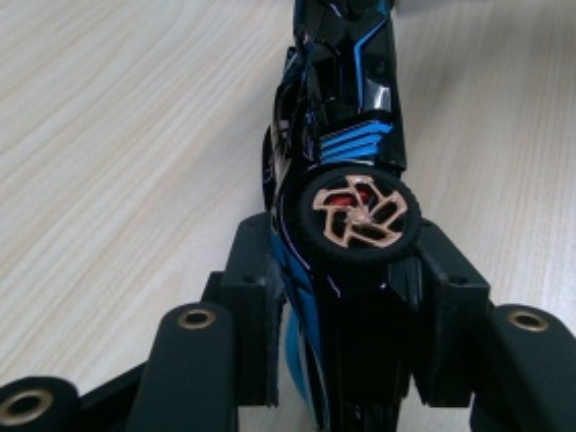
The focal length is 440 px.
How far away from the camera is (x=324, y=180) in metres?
0.07

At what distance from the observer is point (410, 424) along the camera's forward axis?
0.12 metres

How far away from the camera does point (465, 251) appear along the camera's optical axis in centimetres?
14.7

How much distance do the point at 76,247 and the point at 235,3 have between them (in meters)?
0.18

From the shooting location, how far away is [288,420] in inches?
4.66

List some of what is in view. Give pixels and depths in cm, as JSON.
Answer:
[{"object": "toy car", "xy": [336, 176], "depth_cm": 7.4}, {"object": "copper-spoked wheel", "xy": [359, 214], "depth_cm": 6.8}]

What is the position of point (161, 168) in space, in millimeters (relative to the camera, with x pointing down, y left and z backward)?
(-20, 52, -185)

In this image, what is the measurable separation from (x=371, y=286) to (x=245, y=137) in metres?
0.14

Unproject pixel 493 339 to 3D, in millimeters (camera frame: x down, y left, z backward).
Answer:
(19, -31, -66)

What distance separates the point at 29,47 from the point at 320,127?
247 mm

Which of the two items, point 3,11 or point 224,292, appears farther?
point 3,11

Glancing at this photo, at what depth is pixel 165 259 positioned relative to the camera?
156 millimetres

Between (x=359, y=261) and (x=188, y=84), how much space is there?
0.594 ft

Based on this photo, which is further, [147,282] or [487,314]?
[147,282]

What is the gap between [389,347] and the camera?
0.241 ft

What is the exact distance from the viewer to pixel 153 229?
166 mm

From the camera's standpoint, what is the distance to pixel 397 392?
0.08 metres

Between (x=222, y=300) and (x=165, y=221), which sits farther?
(x=165, y=221)
